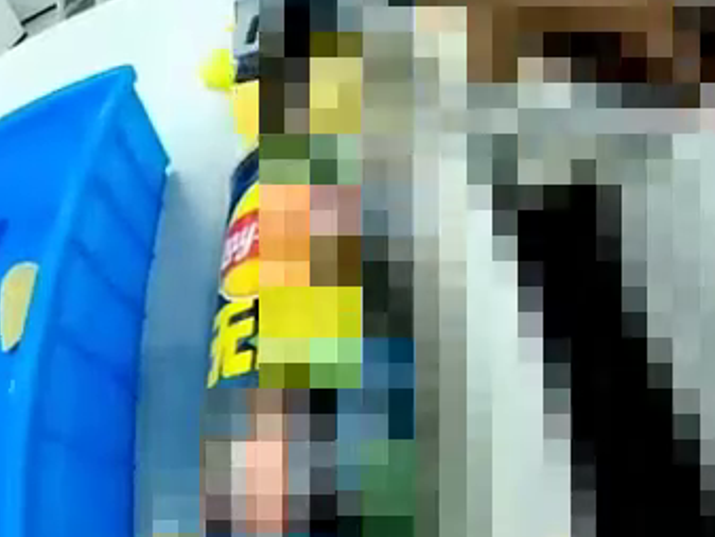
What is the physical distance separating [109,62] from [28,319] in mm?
373

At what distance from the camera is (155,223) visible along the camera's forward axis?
220mm

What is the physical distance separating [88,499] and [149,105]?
28.2 centimetres

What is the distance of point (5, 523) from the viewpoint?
7.3 centimetres

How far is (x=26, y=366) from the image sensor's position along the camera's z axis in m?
0.098

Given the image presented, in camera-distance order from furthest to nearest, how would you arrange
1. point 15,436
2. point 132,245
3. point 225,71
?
1. point 225,71
2. point 132,245
3. point 15,436

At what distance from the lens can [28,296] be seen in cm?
19.0

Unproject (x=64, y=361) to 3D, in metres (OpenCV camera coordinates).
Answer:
(-0.093, 0.027, 0.118)

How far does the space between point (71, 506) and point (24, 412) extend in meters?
0.036

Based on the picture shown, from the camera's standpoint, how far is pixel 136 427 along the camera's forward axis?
160mm

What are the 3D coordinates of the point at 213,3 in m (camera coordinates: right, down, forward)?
(-0.148, -0.302, 0.415)

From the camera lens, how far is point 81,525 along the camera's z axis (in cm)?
10.3

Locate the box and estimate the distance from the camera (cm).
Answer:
[9, 338], 17.5 cm

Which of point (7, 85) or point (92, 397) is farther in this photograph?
point (7, 85)

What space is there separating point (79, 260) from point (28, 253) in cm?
12.7

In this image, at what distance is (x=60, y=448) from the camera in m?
0.105

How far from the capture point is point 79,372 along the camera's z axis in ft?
0.413

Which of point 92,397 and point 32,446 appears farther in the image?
point 92,397
